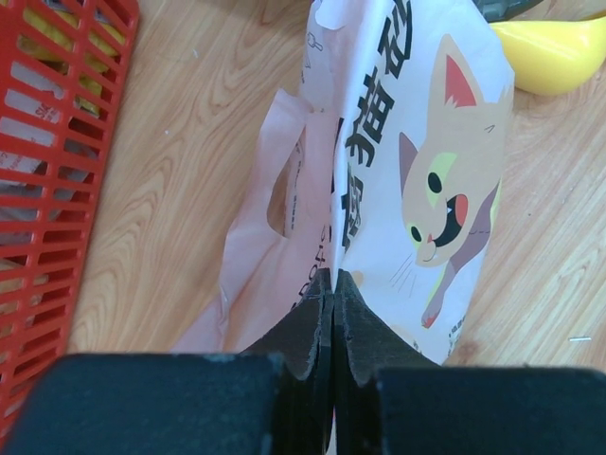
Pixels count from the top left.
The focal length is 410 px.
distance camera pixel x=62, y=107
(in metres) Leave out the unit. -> 0.264
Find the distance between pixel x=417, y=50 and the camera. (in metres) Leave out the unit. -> 0.140
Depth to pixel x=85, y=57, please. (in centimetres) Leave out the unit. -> 28.2
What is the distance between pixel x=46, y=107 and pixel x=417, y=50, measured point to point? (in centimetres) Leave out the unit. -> 22.5
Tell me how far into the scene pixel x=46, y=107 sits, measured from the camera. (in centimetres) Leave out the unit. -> 25.7
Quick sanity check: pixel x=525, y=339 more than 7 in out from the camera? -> yes
